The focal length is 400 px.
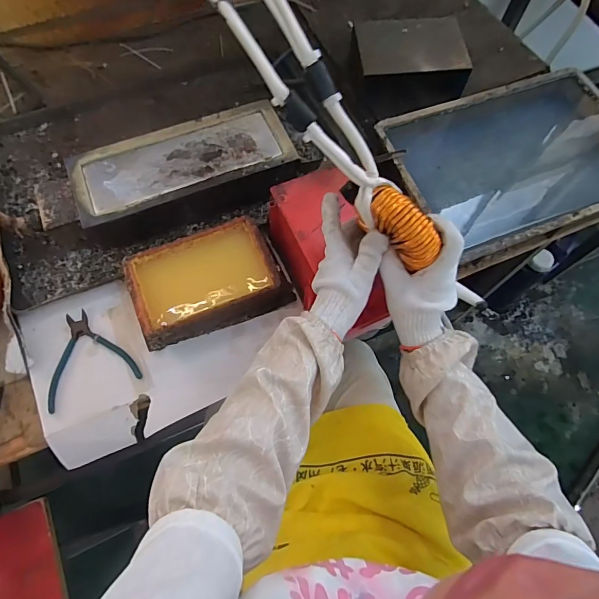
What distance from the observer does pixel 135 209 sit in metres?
0.592

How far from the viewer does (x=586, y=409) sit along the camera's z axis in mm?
1360

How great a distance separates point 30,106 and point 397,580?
98.5 cm

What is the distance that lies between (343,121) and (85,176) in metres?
0.434

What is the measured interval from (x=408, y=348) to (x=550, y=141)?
60.0 centimetres

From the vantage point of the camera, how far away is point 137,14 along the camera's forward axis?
884 mm

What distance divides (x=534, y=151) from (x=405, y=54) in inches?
12.36

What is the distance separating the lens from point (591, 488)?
1137 mm

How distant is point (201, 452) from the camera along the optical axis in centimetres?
35.8

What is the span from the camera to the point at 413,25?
78.5cm

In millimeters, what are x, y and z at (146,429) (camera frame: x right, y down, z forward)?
(-209, 178, 546)

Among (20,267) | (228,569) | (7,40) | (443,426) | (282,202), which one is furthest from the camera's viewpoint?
(7,40)

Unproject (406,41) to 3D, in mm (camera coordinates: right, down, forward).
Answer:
(206, -495, 766)

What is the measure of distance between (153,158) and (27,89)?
1.361ft

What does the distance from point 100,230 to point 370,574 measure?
58.7 centimetres

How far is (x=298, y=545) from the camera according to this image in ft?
1.506

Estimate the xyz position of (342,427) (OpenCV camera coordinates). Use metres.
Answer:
(0.064, 0.192, 0.597)

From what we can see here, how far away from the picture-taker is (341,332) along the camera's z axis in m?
0.448

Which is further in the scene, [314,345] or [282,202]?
[282,202]

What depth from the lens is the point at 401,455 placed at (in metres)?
0.566

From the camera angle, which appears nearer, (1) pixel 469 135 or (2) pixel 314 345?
(2) pixel 314 345

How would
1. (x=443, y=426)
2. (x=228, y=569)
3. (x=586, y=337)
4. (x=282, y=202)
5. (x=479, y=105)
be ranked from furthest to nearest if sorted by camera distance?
1. (x=586, y=337)
2. (x=479, y=105)
3. (x=282, y=202)
4. (x=443, y=426)
5. (x=228, y=569)

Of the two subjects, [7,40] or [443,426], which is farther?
[7,40]
